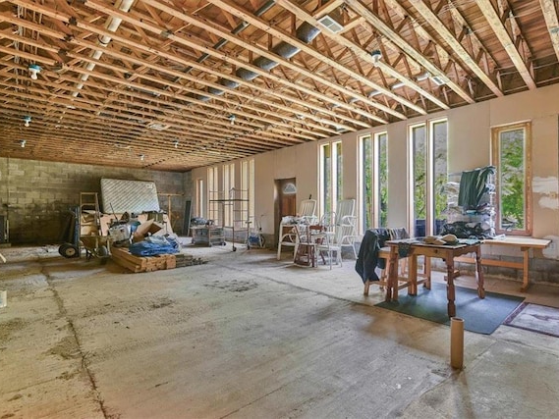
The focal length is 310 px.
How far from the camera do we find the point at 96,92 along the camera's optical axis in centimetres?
558

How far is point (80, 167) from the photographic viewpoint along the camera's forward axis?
1296 centimetres

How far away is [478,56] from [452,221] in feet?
8.43

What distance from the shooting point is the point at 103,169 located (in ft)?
44.3

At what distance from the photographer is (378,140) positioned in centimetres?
750

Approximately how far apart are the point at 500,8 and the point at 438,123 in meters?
3.30

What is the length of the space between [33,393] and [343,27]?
4.15 meters

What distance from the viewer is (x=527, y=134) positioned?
16.8 ft

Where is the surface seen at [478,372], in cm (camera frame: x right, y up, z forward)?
(152, -124, 233)

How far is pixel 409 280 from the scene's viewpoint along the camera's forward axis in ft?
14.1

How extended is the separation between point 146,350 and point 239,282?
2.60 meters

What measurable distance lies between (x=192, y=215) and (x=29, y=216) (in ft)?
19.8

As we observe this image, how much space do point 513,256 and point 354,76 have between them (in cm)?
407

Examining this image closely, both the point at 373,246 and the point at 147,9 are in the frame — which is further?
the point at 373,246

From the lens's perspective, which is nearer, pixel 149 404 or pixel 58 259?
pixel 149 404

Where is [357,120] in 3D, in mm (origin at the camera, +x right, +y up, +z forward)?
(1787, 2050, 7061)

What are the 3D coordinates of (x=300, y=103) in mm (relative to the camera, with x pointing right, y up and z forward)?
(385, 1950, 5681)

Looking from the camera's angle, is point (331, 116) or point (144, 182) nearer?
point (331, 116)

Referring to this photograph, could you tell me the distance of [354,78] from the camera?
4.77 metres

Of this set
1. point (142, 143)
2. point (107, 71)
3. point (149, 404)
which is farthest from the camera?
point (142, 143)

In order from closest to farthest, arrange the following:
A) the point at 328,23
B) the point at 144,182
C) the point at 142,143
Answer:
the point at 328,23 < the point at 142,143 < the point at 144,182

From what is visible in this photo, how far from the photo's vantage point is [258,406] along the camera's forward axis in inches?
76.9

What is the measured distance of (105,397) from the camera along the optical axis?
2.07 metres
